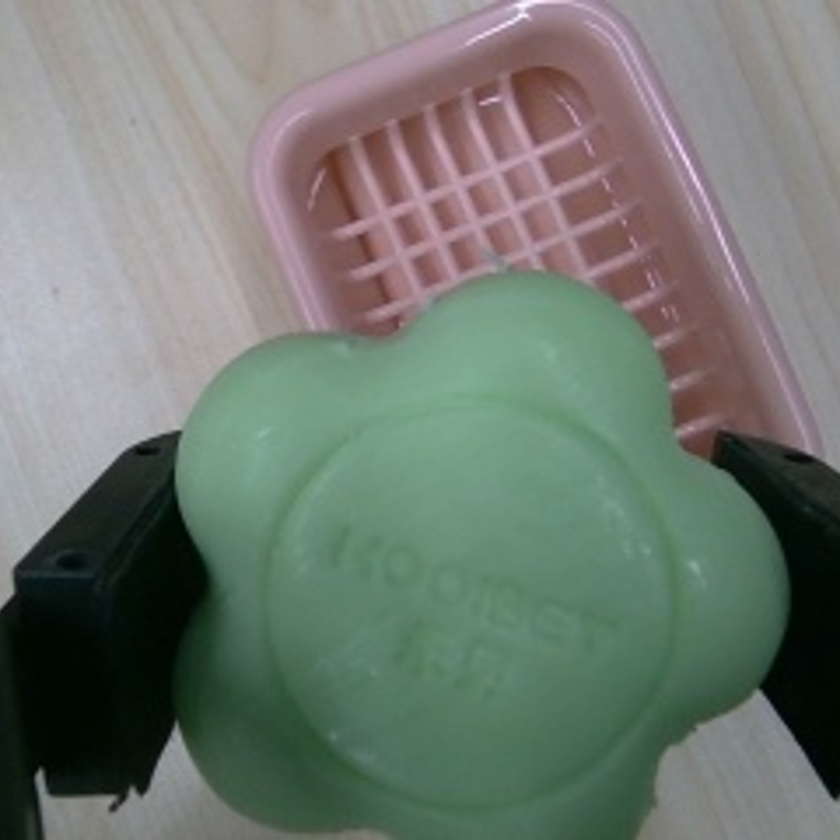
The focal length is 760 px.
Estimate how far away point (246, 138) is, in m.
0.184
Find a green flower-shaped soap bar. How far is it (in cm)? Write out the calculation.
Pixel: (495, 603)
Opposite edges: (204, 556), (778, 556)
Size in the image = 778 - 204 = 574 px
Actual size: about 5.3 cm
Depth = focal length * actual size / size in the image = 760 * 5.3 / 574 = 7.0 cm
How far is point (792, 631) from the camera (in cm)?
7.8
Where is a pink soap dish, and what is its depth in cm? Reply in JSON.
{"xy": [484, 152], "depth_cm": 16.5}
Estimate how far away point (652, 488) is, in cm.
6.6
